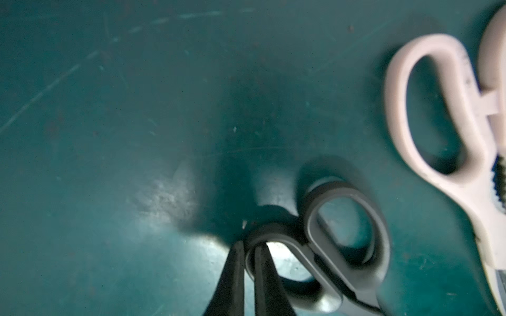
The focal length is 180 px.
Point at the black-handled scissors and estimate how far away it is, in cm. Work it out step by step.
Location: (346, 283)
Edges: (246, 237), (390, 253)
Size in the image = √((390 - 246)² + (253 - 237)²) = 145 px
Real size ≈ 7.5 cm
Distance from the camera = focal length × real size / size in the image = 180 × 7.5 / 145 = 9.3 cm
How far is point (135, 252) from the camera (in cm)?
9.2
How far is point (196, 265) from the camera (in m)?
0.096
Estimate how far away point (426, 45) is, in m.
0.066
